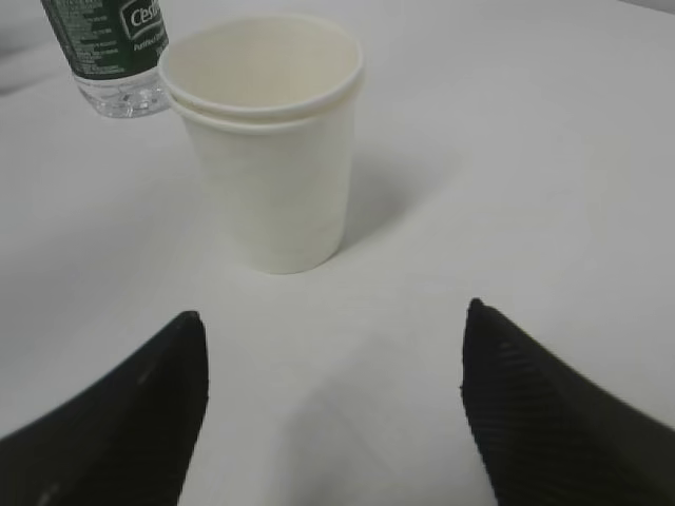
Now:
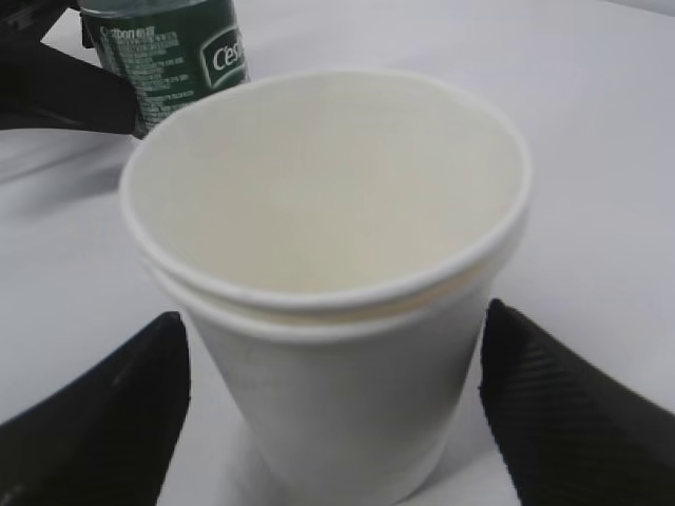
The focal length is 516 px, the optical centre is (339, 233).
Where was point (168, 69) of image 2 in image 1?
[95, 24]
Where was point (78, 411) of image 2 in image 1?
on the gripper
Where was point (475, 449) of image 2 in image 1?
[363, 230]
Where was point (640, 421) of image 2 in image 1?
on the gripper
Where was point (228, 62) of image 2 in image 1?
[144, 20]
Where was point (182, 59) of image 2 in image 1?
[106, 17]
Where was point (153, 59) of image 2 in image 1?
[84, 16]
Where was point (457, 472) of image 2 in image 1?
[353, 244]
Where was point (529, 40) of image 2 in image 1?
out of view
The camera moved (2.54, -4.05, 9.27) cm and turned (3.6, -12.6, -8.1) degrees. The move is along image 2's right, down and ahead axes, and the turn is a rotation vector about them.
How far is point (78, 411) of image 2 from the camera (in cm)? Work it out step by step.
In image 1: it moves with the camera, so can't triangulate
Depth by eye ≈ 7.7 cm
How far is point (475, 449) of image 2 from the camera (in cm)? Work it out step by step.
In image 1: (363, 230)
Lens distortion: small
Corrected for the turn = (363, 230) rotated by (-3.6, 12.6, 8.1) degrees = (477, 275)
Disparity in y = 275 - 449 = -174 px
Pixels from centre = 275 - 233 = 42 px
Depth = (focal length × move down - pixels from centre × move ahead) / disparity = (516 × (-4.05) - 42 × 9.27) / (-174) = (-2089.8 - 389.34) / (-174) = -2479.14 / (-174) = 14.2 cm
